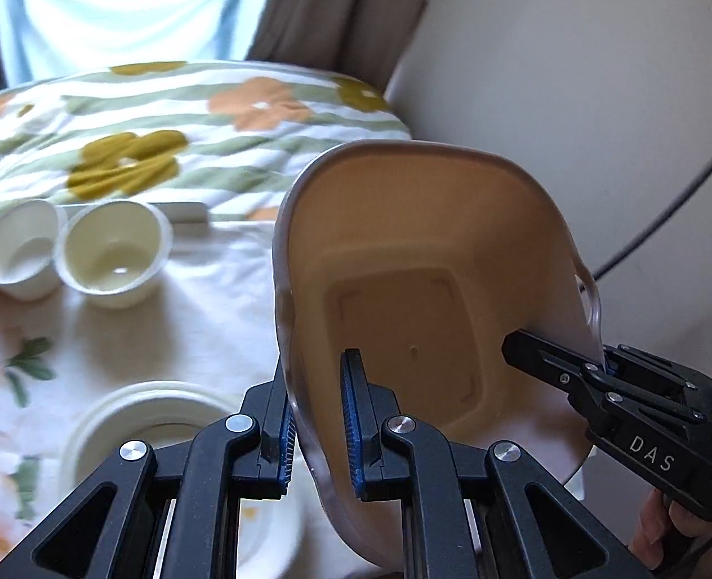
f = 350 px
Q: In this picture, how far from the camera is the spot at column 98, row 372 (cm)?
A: about 25 cm
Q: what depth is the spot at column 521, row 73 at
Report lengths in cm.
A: about 73 cm
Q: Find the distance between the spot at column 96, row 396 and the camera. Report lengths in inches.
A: about 9 in
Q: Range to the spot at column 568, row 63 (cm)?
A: about 60 cm
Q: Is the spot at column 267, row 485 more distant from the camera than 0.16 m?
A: no
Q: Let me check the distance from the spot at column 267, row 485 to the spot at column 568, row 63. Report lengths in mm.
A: about 963 mm
